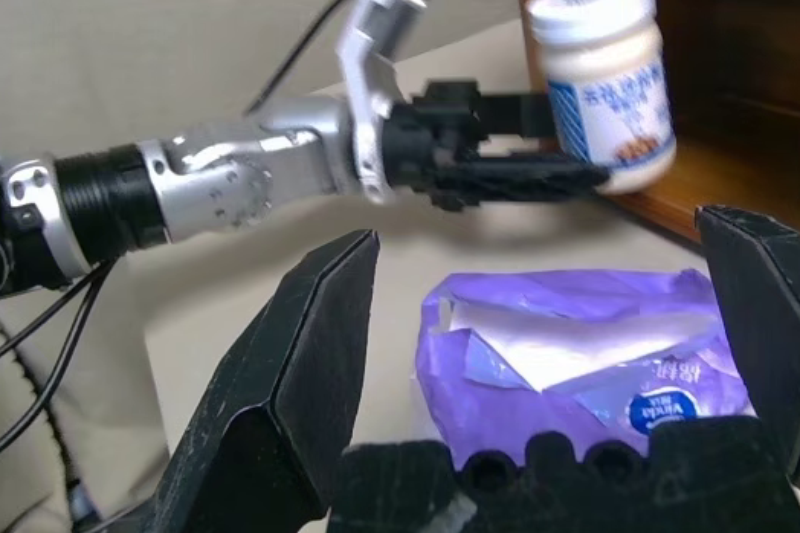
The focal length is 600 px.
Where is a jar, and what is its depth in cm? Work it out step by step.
Pixel: (593, 20)
Endpoints: (550, 95), (664, 70)
Apparent span = sqrt((664 - 550)^2 + (95 - 70)^2) = 117 px
True span ≈ 5.6 cm
Distance from the camera = focal length * true span / apparent span = 600 * 5.6 / 117 = 28.7 cm
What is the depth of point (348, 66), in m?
0.301
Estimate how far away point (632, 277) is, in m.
0.247
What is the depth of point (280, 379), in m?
0.069
